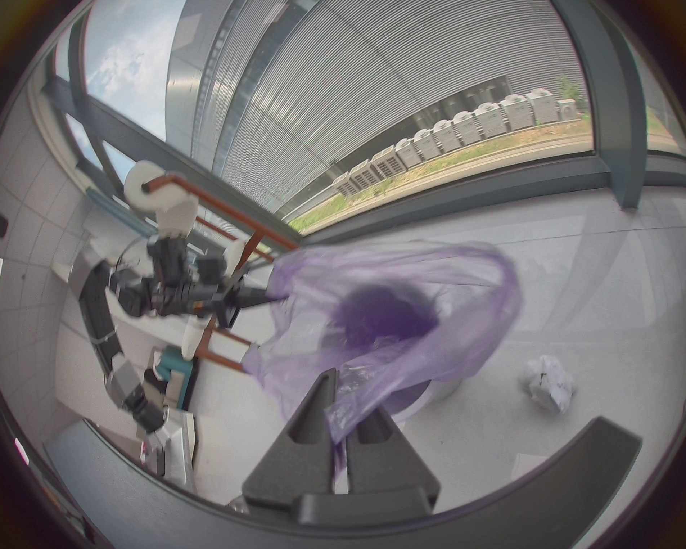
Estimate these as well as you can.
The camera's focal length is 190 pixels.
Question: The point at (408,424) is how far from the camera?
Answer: 33.1 cm.

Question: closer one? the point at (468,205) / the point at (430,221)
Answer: The point at (468,205).

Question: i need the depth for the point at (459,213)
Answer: 49.7 cm.

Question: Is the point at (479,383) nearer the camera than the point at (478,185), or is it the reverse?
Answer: The point at (479,383).

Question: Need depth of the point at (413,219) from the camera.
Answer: 60.6 cm.

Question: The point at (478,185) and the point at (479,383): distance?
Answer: 50.3 cm.

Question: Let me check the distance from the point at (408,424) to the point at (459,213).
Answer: 58.2 cm.

